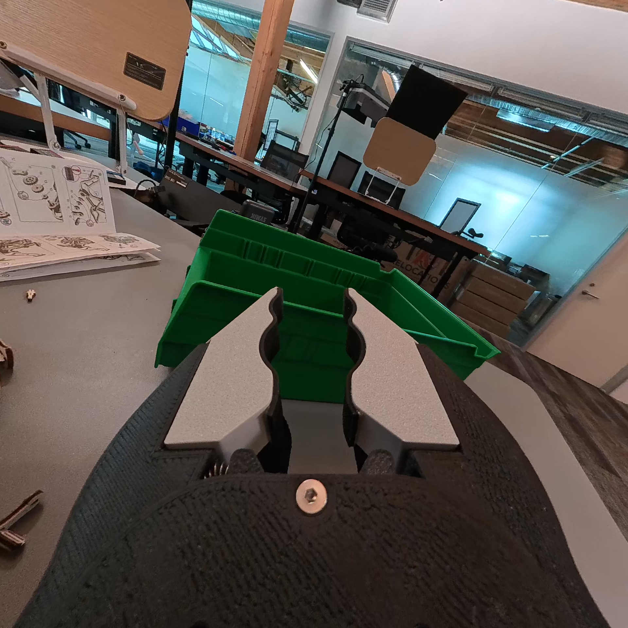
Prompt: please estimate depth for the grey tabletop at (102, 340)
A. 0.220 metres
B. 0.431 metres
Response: A

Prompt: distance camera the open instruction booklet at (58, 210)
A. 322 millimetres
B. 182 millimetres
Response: A

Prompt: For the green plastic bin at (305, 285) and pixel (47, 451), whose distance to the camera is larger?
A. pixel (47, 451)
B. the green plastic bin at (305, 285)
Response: B

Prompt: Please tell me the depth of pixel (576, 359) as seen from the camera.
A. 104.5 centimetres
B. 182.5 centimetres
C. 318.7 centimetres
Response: C

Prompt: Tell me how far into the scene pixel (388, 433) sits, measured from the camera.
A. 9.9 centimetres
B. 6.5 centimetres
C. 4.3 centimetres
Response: B

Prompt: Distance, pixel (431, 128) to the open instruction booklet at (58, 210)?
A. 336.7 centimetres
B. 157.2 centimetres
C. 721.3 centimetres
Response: B

